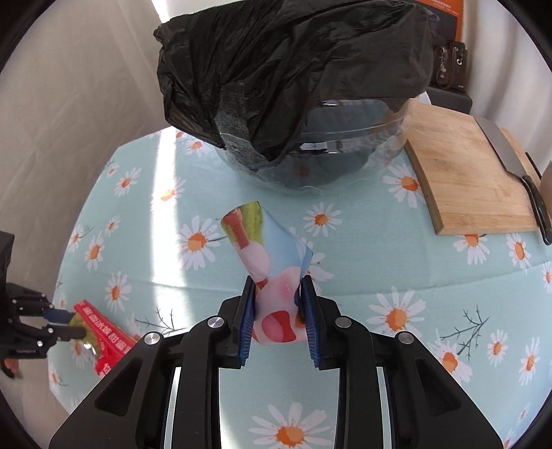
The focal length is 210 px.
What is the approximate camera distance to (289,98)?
97 mm

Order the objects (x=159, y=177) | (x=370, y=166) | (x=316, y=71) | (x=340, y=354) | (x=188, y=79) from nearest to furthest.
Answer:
(x=340, y=354) < (x=316, y=71) < (x=188, y=79) < (x=370, y=166) < (x=159, y=177)

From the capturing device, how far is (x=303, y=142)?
13.1cm

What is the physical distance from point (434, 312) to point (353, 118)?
0.17 meters

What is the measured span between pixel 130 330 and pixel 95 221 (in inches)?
8.91

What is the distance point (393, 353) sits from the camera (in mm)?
58

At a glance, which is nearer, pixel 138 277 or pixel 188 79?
pixel 188 79

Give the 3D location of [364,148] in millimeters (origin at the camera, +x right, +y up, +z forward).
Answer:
(73, 66, 154)

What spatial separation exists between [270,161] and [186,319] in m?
0.16

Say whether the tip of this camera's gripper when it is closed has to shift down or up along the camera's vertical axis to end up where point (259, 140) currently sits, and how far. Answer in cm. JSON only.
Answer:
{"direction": "up", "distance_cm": 9.1}

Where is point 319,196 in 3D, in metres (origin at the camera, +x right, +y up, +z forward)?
(0.047, 0.034, 0.215)

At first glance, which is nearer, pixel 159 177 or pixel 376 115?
pixel 376 115

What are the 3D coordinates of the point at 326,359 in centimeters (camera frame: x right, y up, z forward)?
(1.7, -4.4, 6.0)

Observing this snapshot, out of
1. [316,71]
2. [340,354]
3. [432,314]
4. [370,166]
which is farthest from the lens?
[370,166]

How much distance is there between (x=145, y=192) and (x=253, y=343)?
0.26 meters

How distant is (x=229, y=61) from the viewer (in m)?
0.09

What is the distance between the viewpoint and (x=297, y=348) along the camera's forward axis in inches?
5.88

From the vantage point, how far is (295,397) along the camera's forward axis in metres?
0.13

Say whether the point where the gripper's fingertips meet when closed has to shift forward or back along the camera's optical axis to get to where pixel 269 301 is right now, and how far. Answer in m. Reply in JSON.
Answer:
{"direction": "back", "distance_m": 0.035}

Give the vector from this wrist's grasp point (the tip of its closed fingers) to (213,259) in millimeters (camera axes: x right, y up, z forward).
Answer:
(-61, 7, 72)

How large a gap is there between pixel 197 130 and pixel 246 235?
0.12m

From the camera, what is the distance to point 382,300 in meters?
0.15

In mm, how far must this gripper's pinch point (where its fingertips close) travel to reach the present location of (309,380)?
86

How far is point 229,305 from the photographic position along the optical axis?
88 millimetres

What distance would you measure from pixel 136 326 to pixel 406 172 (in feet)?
1.16

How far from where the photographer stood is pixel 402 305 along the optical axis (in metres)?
0.15
